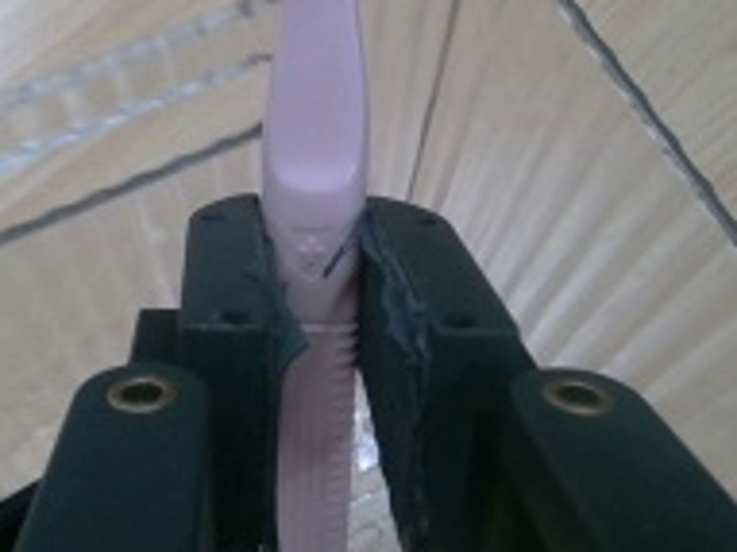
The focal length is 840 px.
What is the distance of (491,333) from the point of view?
0.083m

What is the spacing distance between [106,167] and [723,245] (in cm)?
16.2

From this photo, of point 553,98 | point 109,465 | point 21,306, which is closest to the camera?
point 109,465

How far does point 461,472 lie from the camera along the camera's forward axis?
0.086 meters

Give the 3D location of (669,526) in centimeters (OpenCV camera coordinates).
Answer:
(2.2, 1.8, 6.4)

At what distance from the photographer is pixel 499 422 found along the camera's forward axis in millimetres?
83

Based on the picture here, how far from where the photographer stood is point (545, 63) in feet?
0.819

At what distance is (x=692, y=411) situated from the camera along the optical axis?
0.669 ft

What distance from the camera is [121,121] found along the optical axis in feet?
0.747

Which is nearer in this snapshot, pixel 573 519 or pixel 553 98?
pixel 573 519

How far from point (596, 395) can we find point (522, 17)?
200 mm

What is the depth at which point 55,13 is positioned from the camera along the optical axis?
244 millimetres

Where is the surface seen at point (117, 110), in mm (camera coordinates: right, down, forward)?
(-71, -47, 229)

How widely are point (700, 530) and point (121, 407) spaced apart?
0.047 metres

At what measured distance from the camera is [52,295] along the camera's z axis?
20.1 cm

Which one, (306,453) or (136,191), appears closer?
(306,453)

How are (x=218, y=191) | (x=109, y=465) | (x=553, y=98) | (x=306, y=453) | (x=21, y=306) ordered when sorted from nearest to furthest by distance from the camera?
1. (x=109, y=465)
2. (x=306, y=453)
3. (x=21, y=306)
4. (x=218, y=191)
5. (x=553, y=98)

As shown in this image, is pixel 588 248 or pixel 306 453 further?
pixel 588 248

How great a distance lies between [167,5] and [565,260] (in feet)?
0.453

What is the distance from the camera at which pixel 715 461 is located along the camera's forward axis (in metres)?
0.199

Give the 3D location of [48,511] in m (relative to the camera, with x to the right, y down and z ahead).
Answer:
(-0.024, 0.018, 0.060)

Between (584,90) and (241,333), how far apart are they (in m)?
0.190
